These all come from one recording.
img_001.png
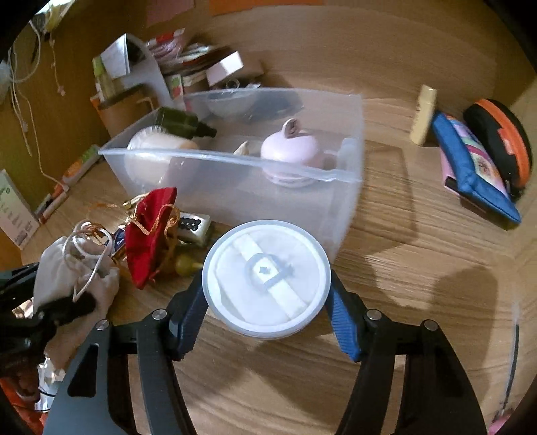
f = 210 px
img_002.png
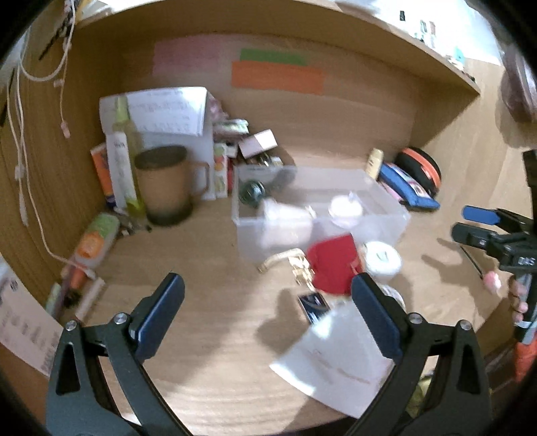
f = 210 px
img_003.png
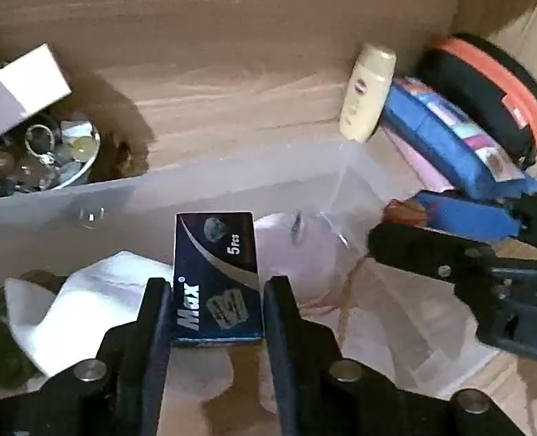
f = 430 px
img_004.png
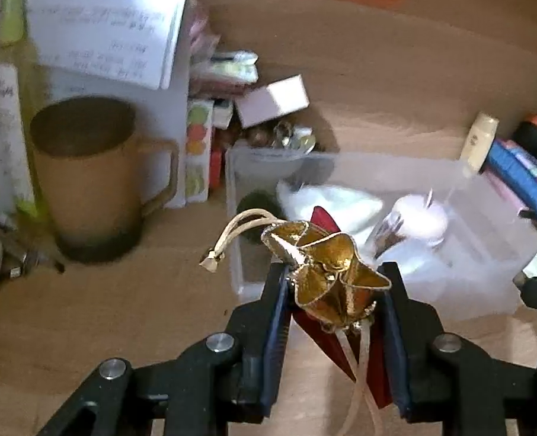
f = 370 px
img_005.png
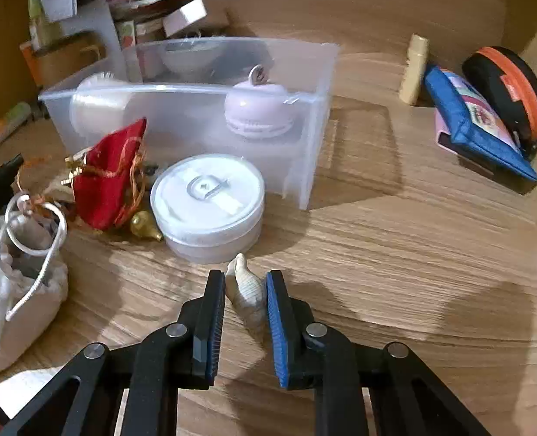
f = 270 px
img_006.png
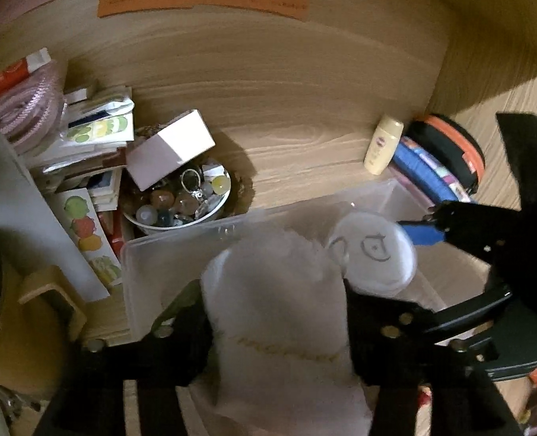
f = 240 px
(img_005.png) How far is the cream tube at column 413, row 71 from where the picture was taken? 10.9 in
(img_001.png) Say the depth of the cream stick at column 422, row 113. 8.2 in
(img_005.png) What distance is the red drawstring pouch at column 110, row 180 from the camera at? 5.7 in
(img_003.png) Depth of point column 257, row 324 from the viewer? 4.8 in
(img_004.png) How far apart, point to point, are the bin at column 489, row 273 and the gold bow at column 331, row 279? 7.8 in
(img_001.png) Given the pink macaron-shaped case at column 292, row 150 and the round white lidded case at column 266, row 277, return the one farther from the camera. the pink macaron-shaped case
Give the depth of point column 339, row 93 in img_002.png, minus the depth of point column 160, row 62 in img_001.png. 6.8 in
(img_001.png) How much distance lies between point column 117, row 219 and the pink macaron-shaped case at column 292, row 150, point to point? 8.1 in
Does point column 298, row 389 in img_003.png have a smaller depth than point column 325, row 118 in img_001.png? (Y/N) Y
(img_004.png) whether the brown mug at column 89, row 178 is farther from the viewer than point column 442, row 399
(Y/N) Y
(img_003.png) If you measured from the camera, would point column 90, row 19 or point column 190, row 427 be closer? point column 190, row 427
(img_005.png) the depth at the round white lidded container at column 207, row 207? 5.4 in
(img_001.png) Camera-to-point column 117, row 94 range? 10.1 in
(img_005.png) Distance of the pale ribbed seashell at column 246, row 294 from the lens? 4.4 in
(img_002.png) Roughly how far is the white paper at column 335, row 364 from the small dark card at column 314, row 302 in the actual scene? 3.5 in
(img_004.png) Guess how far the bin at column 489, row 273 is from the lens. 9.0 in
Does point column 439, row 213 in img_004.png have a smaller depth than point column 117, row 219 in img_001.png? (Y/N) N
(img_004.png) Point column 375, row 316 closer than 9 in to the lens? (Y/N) Y
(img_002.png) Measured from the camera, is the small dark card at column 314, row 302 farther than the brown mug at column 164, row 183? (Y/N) N
